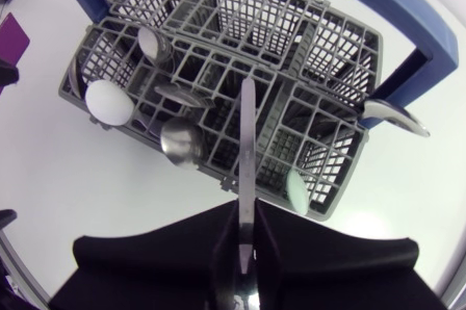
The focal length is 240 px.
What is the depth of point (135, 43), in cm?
14.2
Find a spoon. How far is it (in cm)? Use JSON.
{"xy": [181, 134], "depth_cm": 11.6}
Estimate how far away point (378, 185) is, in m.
0.253
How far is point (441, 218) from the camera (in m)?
0.248
